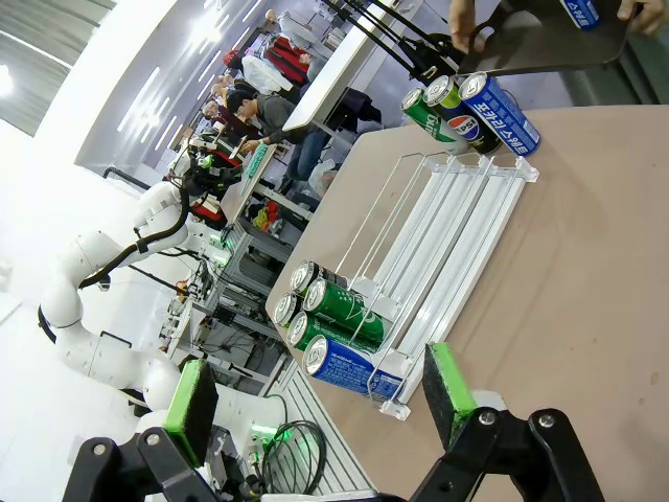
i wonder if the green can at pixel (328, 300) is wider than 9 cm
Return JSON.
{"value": false}
